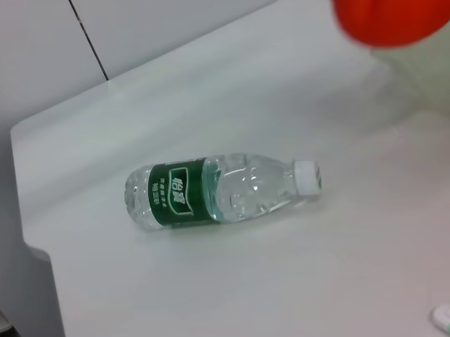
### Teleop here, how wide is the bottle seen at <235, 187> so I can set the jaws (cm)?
roughly 6.0 cm

